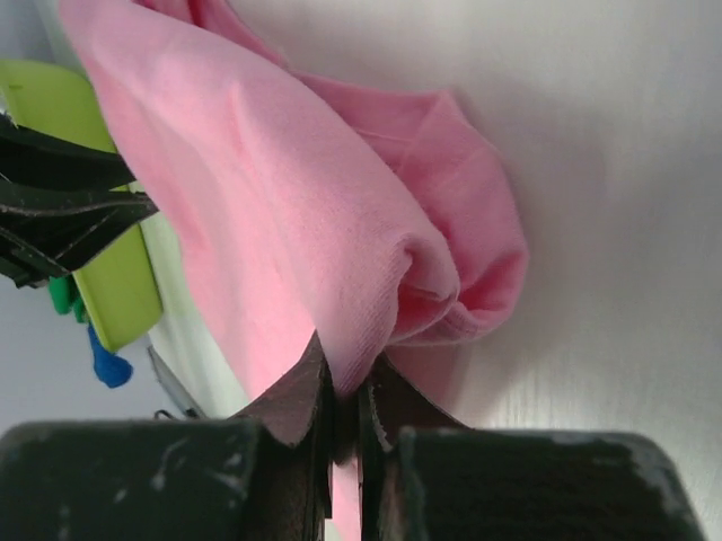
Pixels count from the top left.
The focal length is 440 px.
is the surface at <447, 198> more distant from the lens than the surface at <690, 56>
Yes or no?
yes
Estimate how far from the lens the surface at <609, 258> is.
10.1 centimetres
Does the surface at <720, 228> fall at a range of less than 4 centimetres from the camera? Yes or no?
no
The surface at <72, 451> is how far from the camera?
3.2 centimetres
Given the surface at <352, 372> and the surface at <86, 382>, return the one closer to the camera.
the surface at <352, 372>
How far off is the surface at <720, 228> from the surface at <609, 258>?
2.2 centimetres
